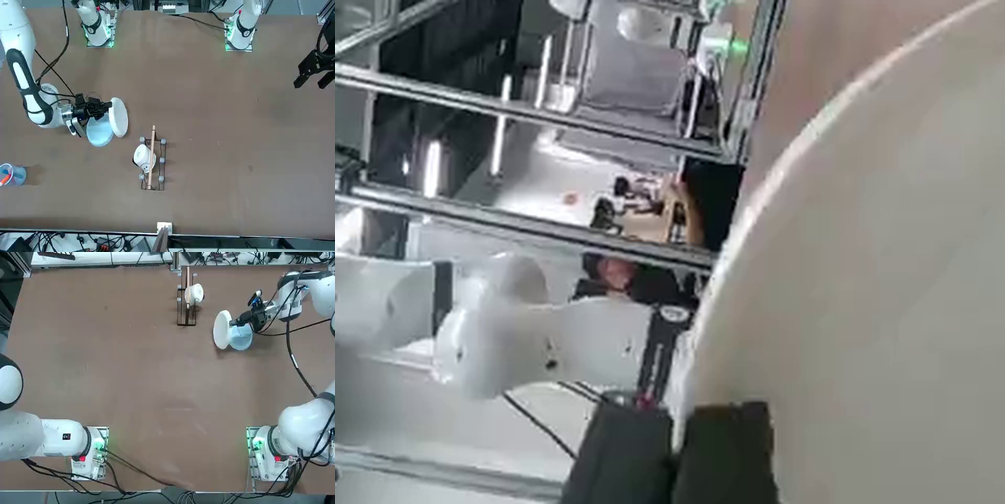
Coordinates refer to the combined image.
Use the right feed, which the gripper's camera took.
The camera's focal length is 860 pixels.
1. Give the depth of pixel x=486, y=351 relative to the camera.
I'd estimate 1022 millimeters.
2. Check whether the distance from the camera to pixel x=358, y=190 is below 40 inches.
no
